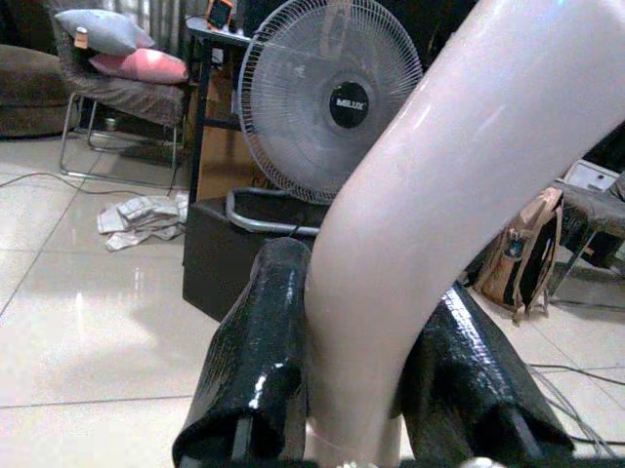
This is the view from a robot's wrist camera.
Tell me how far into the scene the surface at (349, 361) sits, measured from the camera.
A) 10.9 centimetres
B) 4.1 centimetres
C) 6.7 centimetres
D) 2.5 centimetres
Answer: C
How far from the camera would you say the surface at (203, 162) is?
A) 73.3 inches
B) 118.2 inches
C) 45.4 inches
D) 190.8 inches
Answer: C
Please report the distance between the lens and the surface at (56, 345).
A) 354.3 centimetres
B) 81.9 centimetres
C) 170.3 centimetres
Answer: B
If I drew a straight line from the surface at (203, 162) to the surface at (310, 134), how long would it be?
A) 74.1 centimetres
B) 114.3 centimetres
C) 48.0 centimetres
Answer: C
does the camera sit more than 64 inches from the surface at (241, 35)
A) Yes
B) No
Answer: B
